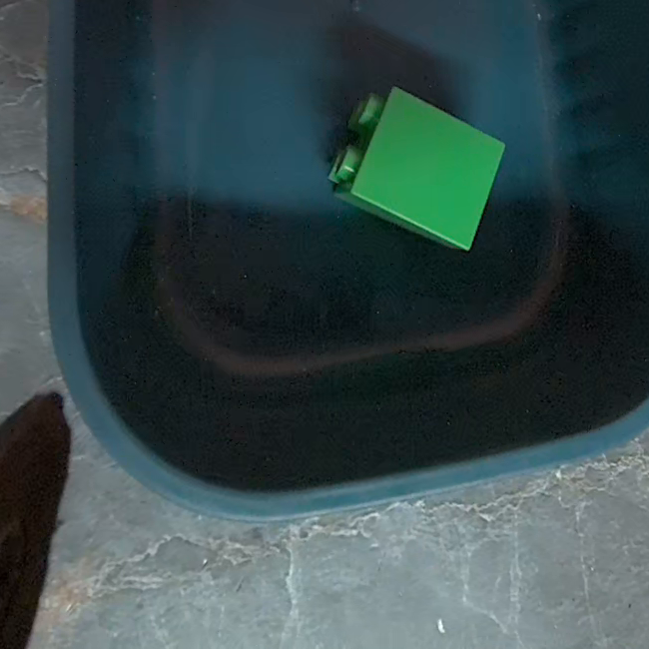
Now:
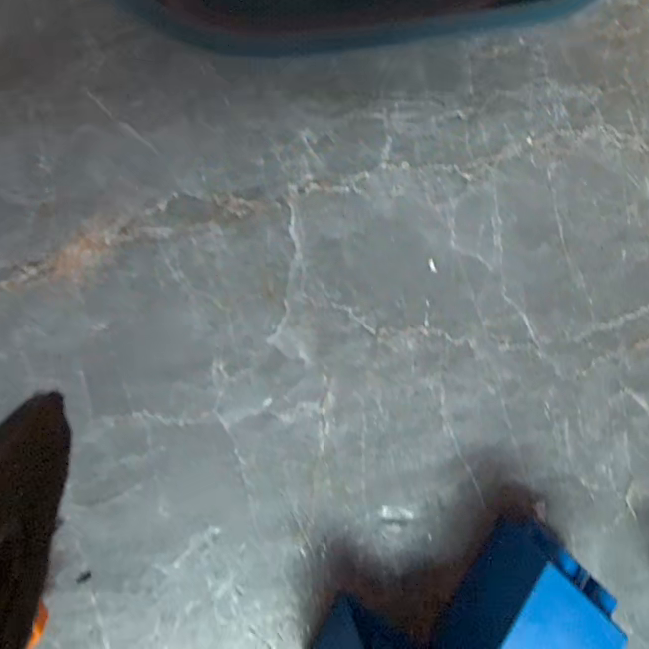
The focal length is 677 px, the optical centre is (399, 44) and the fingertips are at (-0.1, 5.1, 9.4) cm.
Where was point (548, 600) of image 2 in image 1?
out of view
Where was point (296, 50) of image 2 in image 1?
[303, 508]
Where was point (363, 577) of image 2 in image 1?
out of view
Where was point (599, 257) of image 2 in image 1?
[626, 617]
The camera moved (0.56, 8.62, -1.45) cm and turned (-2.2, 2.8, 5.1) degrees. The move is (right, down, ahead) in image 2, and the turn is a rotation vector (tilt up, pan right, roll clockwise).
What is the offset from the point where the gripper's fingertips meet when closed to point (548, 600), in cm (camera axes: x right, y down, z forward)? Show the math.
Same point in image 1: out of view, so can't triangulate
Depth ≈ 18.5 cm
Right of the camera ≈ 4.1 cm
Down from the camera ≈ 14.3 cm
From the fingertips = (right, down, depth) - fingertips = (4.1, 14.3, 18.5) - (-0.1, 5.1, 9.4) = (4.2, 9.2, 9.1) cm
Between the fingers? no
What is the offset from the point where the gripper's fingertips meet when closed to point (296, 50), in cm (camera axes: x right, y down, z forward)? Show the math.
Same point in image 1: (303, 508)
Lens distortion: small
With the camera's turn undone = (303, 508) rotated by (2.2, -2.8, -5.1) degrees = (312, 482)
Parallax in y = 482 - 50 = 432 px
Pixels from centre = 482 - 44 = 438 px
Depth = (focal length · move down - pixels from centre · move ahead) / parallax = (677 · 8.62 - 438 · (-1.45)) / 432 = (5835.74 - (-635.1)) / 432 = 6470.84 / 432 = 15.0 cm
Right of the camera = (x - centre x) · depth / focal length = (296 - 399) · 15.0 / 677 = -2.3 cm
Down from the camera = (y - centre y) · depth / focal length = (50 - 44) · 15.0 / 677 = 0.1 cm
From the fingertips = (right, down, depth) - fingertips = (-2.3, 0.1, 15.0) - (-0.1, 5.1, 9.4) = (-2.2, -5.0, 5.6) cm
Between the fingers? no
